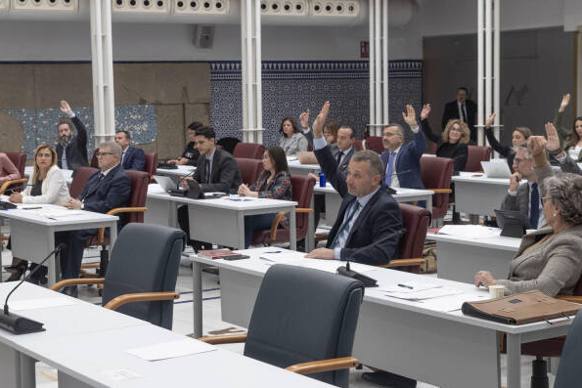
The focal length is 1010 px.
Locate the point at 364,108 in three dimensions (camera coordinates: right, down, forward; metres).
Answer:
(1.38, -1.60, 19.07)

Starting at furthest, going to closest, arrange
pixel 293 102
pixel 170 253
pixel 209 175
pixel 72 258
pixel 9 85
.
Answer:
1. pixel 293 102
2. pixel 9 85
3. pixel 209 175
4. pixel 72 258
5. pixel 170 253

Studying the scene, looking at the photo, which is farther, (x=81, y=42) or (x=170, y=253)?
(x=81, y=42)

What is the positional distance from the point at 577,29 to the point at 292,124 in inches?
201

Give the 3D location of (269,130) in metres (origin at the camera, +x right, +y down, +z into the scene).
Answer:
(-0.38, -1.12, 17.91)

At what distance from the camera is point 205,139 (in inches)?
382

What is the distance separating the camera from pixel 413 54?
765 inches

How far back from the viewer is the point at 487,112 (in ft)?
47.7

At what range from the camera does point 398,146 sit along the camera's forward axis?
384 inches

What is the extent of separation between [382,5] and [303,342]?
42.9ft

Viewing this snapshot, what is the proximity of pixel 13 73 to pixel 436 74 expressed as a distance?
26.3 ft

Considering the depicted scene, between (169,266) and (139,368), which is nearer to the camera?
(139,368)

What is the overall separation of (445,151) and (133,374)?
877cm

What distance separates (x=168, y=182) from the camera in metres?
9.63

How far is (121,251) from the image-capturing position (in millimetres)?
5236

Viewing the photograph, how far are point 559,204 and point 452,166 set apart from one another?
5.35 metres

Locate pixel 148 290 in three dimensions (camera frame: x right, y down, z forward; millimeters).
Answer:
(-709, 481, 5014)

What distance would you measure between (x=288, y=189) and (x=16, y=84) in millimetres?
7891

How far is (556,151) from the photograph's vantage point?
23.3 feet

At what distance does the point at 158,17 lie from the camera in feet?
49.1

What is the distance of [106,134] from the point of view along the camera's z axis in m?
13.6

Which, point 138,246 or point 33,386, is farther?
point 138,246

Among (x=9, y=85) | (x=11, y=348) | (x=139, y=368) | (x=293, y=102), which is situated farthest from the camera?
(x=293, y=102)
